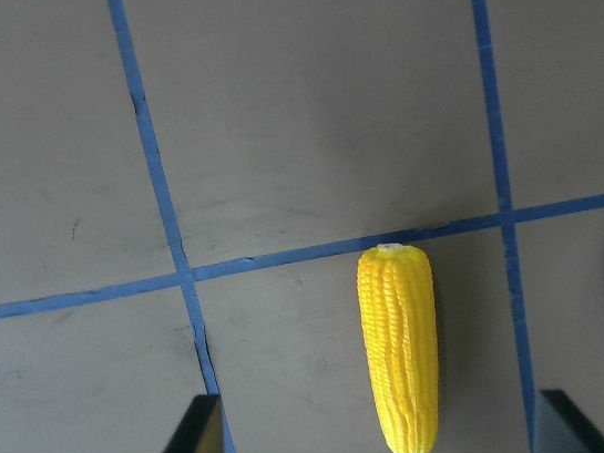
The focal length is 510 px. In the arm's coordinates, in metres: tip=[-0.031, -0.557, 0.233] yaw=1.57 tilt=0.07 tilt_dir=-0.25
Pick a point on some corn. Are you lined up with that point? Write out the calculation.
Corn: at (396, 299)
Where the gripper would land: (356, 246)
Offset right in the picture ≈ 0.025 m
Offset up in the picture ≈ -0.025 m
Picture right, in the arm's axes = (cos(yaw), sin(yaw)) = (cos(1.57), sin(1.57)) = (0.001, 1.000)
Picture up, in the arm's axes = (-sin(yaw), cos(yaw)) = (-1.000, 0.001)
Move = offset right * picture right + offset up * picture up = 0.025 * (0.001, 1.000) + (-0.025) * (-1.000, 0.001) = (0.025, 0.025) m
Target = tip + move = (-0.031, -0.557) + (0.025, 0.025) = (-0.006, -0.532) m
Distance to move = sqrt(0.025^2 + 0.025^2) = 0.035 m
Lined up (within 0.02 m)? 0.035 >= 0.02, so no
